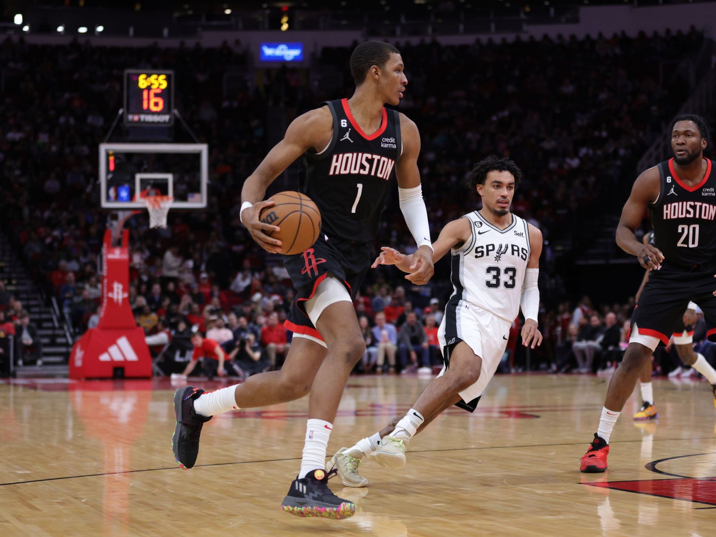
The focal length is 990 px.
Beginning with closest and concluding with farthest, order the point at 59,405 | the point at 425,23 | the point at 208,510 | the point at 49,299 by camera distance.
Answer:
1. the point at 208,510
2. the point at 59,405
3. the point at 49,299
4. the point at 425,23

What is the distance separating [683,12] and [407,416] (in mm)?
23672

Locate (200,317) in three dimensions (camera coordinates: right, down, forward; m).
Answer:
(-2.85, 0.89, 17.89)

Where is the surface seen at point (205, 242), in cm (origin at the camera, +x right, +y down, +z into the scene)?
(-340, -57, 2208)

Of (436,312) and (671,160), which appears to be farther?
(436,312)

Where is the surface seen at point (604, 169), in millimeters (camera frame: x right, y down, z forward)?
(6094, -2453, 24365)

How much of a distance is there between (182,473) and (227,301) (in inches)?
565

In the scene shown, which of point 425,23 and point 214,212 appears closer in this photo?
point 214,212

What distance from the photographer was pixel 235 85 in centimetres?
2792

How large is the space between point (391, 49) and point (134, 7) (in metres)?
25.4

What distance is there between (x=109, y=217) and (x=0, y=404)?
18.4 ft

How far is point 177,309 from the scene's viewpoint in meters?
18.7

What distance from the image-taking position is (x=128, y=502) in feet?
16.2

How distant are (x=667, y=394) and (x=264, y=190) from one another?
9.03 metres

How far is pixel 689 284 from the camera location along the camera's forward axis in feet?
20.8

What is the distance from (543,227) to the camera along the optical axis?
23003 millimetres

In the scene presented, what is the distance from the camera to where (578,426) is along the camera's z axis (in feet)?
28.9

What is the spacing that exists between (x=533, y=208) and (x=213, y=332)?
32.8 feet

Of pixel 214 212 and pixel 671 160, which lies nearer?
pixel 671 160

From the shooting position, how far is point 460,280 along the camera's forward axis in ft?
20.2

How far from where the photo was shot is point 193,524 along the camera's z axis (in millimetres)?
4381

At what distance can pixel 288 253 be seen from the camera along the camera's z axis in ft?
14.7

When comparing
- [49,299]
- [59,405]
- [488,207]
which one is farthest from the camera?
[49,299]
